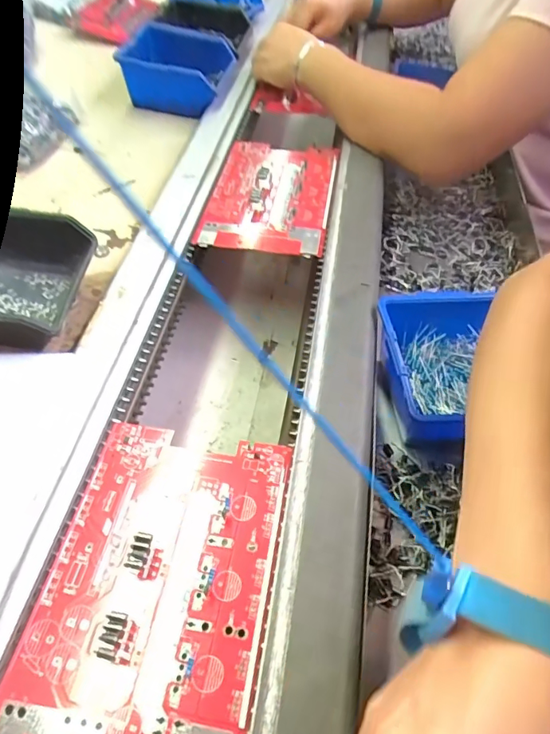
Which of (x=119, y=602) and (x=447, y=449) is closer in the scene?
(x=119, y=602)

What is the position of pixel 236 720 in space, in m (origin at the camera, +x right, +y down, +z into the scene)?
(-0.019, 0.176, 0.238)

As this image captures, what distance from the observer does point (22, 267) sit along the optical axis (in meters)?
0.43

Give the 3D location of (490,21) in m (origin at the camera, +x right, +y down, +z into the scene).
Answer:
(0.254, -0.405, 0.564)

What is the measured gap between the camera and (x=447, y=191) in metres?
0.59

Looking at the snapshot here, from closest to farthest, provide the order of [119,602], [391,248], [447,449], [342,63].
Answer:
[119,602]
[447,449]
[391,248]
[342,63]

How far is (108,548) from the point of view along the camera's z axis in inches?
11.39

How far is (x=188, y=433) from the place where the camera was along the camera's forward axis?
45.6cm

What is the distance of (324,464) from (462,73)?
40.9 centimetres

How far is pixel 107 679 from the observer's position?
0.25 metres

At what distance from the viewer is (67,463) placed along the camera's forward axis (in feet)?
1.03

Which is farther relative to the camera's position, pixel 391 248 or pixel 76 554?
pixel 391 248

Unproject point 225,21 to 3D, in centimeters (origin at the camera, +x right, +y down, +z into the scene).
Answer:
(-7.8, -55.2, 76.6)

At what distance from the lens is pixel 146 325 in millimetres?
397

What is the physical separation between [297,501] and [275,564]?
1.56 inches

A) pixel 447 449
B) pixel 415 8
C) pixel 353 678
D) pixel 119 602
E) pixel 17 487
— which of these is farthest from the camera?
pixel 415 8

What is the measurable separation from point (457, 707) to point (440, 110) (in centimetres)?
51.2

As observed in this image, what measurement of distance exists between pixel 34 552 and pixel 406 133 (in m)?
0.53

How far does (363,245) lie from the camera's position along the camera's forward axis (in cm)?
45.6

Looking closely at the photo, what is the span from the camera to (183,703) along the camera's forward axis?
9.57 inches

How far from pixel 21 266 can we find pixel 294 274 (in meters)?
0.29

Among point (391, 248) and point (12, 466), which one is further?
point (391, 248)

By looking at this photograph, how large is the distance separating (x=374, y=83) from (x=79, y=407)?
0.48 m
